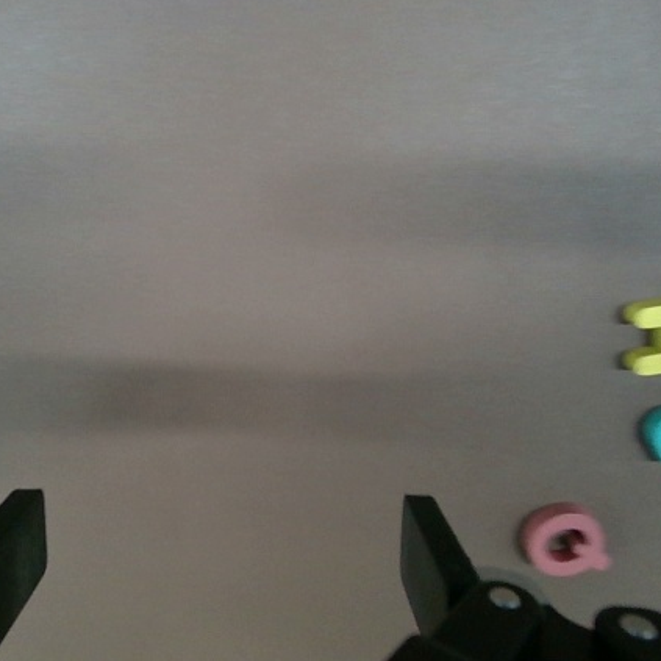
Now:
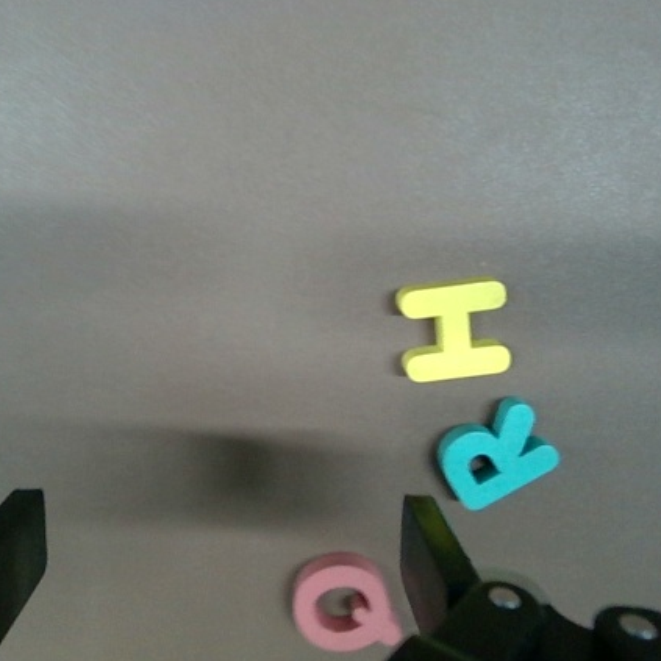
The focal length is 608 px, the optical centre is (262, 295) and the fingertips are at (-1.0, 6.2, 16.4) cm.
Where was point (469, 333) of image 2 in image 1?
out of view
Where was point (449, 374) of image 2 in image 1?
out of view
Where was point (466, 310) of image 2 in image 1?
out of view
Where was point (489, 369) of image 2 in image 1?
out of view
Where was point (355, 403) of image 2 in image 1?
[584, 392]
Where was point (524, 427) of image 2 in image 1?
out of view
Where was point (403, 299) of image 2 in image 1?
[636, 314]
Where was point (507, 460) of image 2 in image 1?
out of view
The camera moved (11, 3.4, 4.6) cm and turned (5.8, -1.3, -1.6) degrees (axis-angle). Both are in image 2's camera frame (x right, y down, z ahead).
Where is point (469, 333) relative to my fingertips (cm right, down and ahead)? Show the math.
In image 1: out of view, so can't triangulate
Estimated depth ≈ 18.5 cm
Right of the camera = (x − centre x) × depth / focal length = (469 − 262) × 18.5 / 608 = 6.3 cm
Down from the camera = (y − centre y) × depth / focal length = (333 − 295) × 18.5 / 608 = 1.2 cm
From the fingertips = (right, down, depth) − fingertips = (6.3, 1.2, 18.5) − (-1.0, 6.2, 16.4) = (7.3, -5.0, 2.1) cm
Between the fingers? no
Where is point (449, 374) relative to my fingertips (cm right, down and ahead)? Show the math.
In image 1: out of view, so can't triangulate
Estimated depth ≈ 18.7 cm
Right of the camera = (x − centre x) × depth / focal length = (449 − 262) × 18.7 / 608 = 5.8 cm
Down from the camera = (y − centre y) × depth / focal length = (374 − 295) × 18.7 / 608 = 2.4 cm
From the fingertips = (right, down, depth) − fingertips = (5.8, 2.4, 18.7) − (-1.0, 6.2, 16.4) = (6.8, -3.8, 2.3) cm
Between the fingers? no
